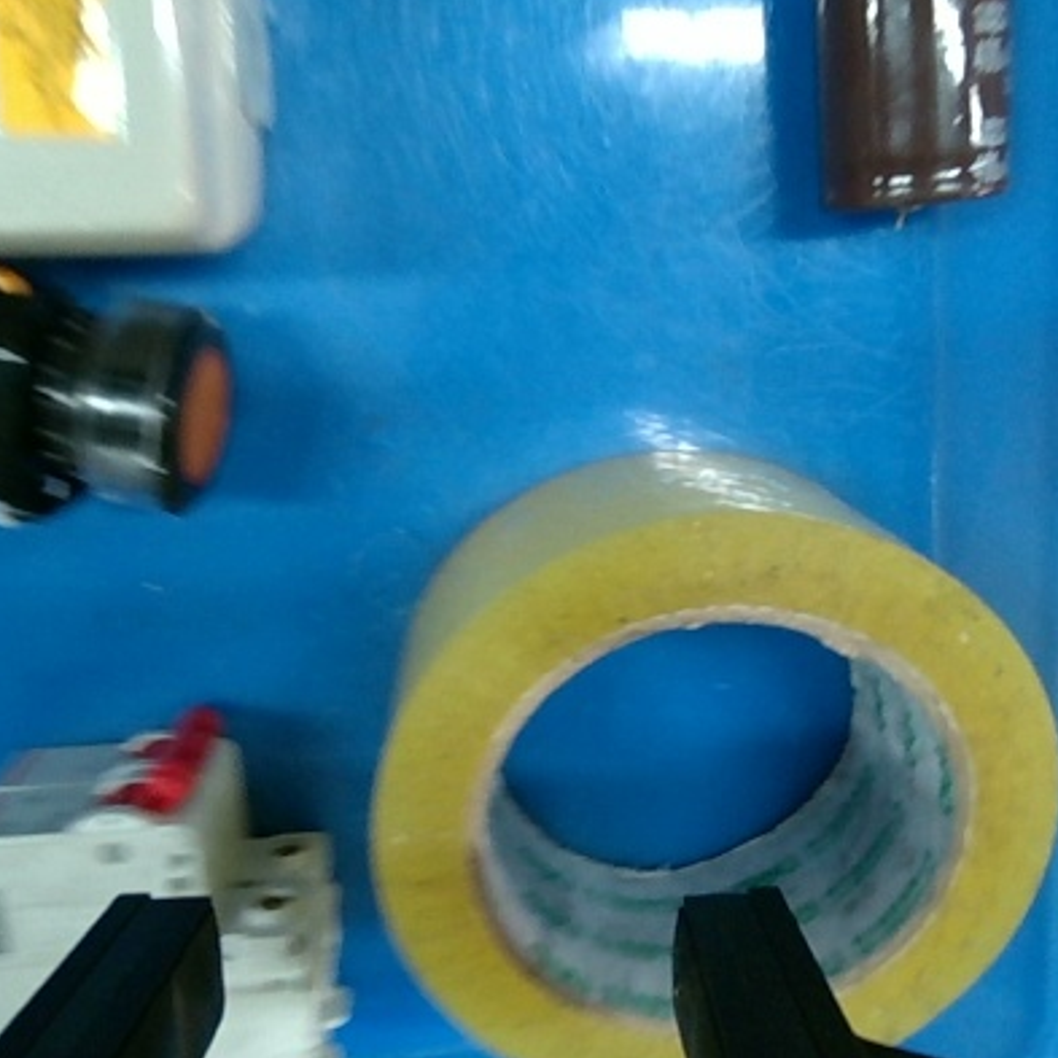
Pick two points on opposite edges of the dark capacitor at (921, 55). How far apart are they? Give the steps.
Physical size ≈ 2.8 cm
Edges: (819, 55), (1008, 55)
Apparent size = 1008 − 819 = 189 px
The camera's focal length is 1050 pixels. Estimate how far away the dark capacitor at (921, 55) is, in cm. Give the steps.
Distance = focal length × physical size / apparent size = 1050 × 2.8 / 189 = 15.6 cm
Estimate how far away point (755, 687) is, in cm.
21.7
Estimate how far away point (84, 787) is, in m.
0.192
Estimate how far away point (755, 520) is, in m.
0.153
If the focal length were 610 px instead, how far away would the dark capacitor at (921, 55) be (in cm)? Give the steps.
Distance = focal length × physical size / apparent size = 610 × 2.8 / 189 = 9.0 cm
